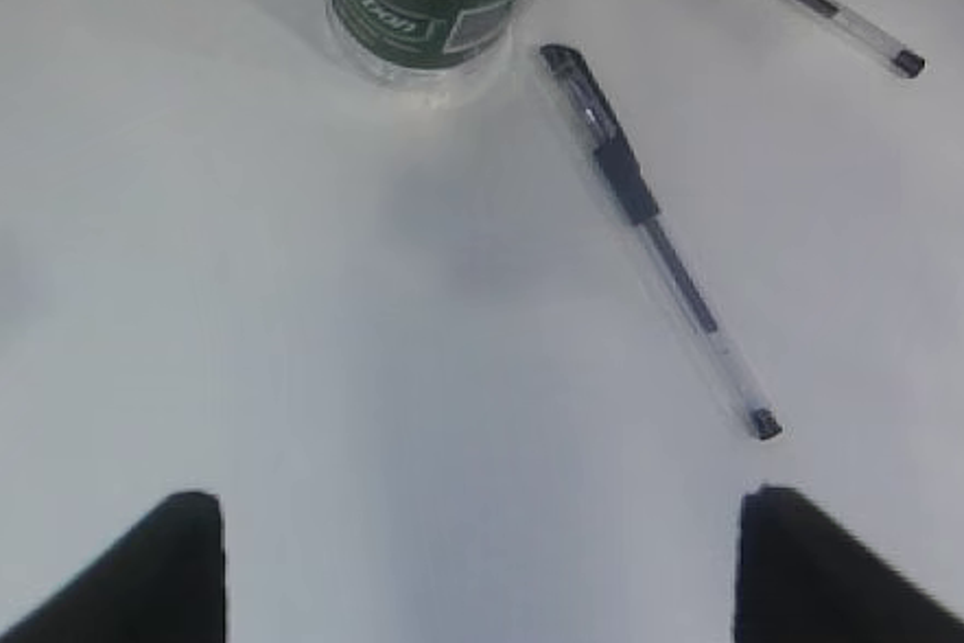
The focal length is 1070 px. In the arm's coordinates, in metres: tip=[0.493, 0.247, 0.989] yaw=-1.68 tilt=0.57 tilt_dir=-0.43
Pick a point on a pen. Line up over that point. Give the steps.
Pen: at (617, 160)
Spot straight below the gripper: (332, 505)
Offset right in the picture ≈ 0.090 m
Offset up in the picture ≈ 0.114 m
Picture right, in the arm's axes = (cos(yaw), sin(yaw)) = (cos(-1.68), sin(-1.68)) = (-0.109, -0.994)
Picture up, in the arm's axes = (-sin(yaw), cos(yaw)) = (0.994, -0.109)
Move = offset right × picture right + offset up × picture up = 0.090 × (-0.109, -0.994) + 0.114 × (0.994, -0.109) = (0.104, -0.102) m
Goal = tip + move = (0.493, 0.247) + (0.104, -0.102) = (0.597, 0.145) m
Distance to move = √(0.104² + (-0.102)²) = 0.146 m
Lined up before the move (within 0.02 m)? 0.146 ≥ 0.02, so no
